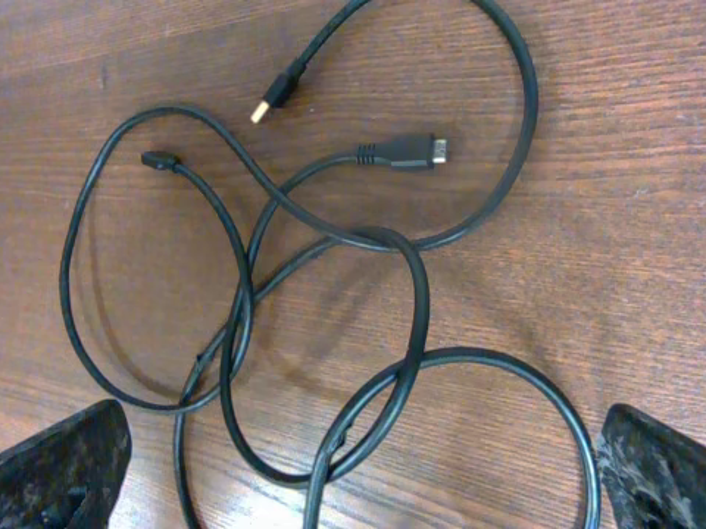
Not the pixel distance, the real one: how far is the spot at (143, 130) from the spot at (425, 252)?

21.8cm

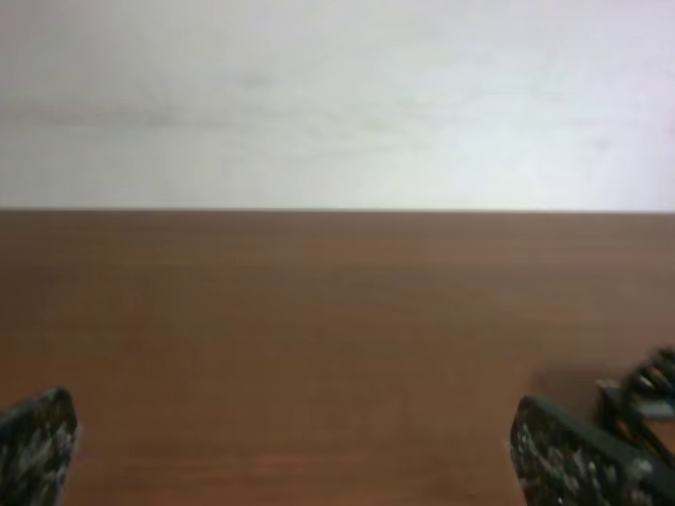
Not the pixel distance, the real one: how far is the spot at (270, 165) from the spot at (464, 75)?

26.5cm

